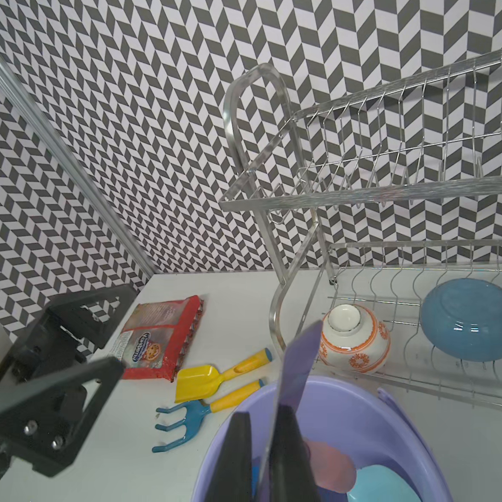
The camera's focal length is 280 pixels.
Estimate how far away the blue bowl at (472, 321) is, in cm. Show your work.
Real size ≈ 9.9 cm
Edges: (472, 279), (472, 360)
Size in pixels = 360 − 279 = 81 px
Distance = focal length × real size / size in pixels = 280 × 9.9 / 81 = 34.2 cm
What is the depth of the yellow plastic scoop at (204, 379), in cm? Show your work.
Real size ≈ 16.4 cm
Edges: (176, 387), (258, 367)
Size in pixels = √((258 − 176)² + (387 − 367)²) = 84 px
Distance = focal length × real size / size in pixels = 280 × 16.4 / 84 = 54.7 cm
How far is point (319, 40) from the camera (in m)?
0.398
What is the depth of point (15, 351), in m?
0.226
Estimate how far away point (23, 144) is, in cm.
68.4
